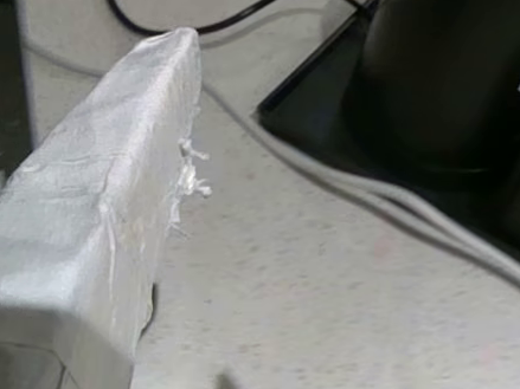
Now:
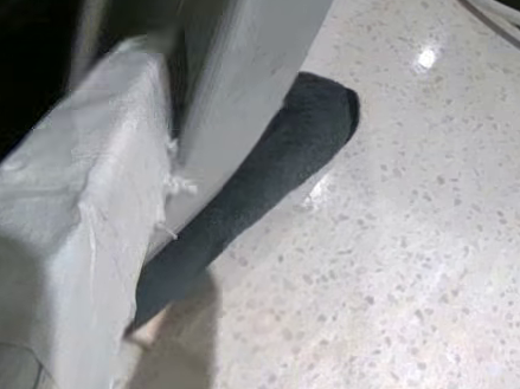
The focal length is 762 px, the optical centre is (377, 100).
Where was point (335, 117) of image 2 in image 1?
hidden
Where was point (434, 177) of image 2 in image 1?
[234, 348]
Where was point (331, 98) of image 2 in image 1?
hidden
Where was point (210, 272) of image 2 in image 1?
out of view
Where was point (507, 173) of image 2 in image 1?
[311, 329]
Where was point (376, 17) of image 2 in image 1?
[202, 198]
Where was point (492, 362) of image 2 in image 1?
out of view
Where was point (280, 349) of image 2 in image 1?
out of view
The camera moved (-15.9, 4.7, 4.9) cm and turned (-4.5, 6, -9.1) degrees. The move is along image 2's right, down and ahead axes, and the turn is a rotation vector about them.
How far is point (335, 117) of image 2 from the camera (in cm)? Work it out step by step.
Match in image 1: hidden, so can't triangulate
Depth ≈ 33.0 cm
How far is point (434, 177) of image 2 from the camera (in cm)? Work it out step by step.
Match in image 1: (234, 348)
Lens distortion: small
Corrected for the turn = (234, 348) rotated by (4.5, -6, 9.1) degrees = (120, 257)
Disparity in x = 120 - 434 = -314 px
Pixels from centre = 120 - 377 = -257 px
Depth = (focal length × move right - pixels from centre × move ahead) / disparity = (762 × (-15.9) - (-257) × 4.9) / (-314) = (-12115.8 - (-1259.3)) / (-314) = -10856.5 / (-314) = 34.6 cm
